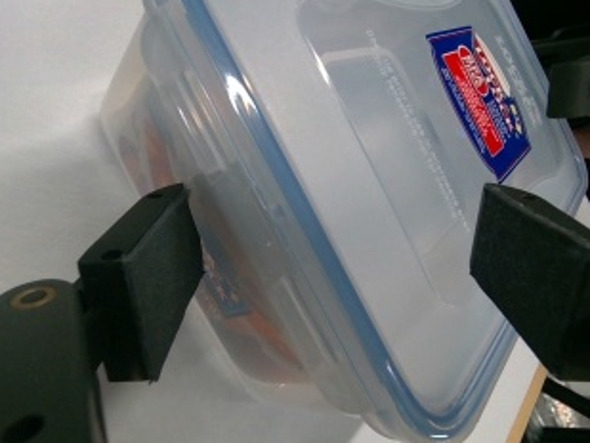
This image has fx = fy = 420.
- distance camera the surface at (130, 14)
Give it in centimetres.
- 15.3 cm
- What depth would a depth sensor at the camera report for the surface at (14, 182)? Give it in centimetres.
- 11.3 cm
- How long would a straight line from the surface at (130, 14) to the surface at (245, 96) be? Give it in centimetres.
- 11.0 cm
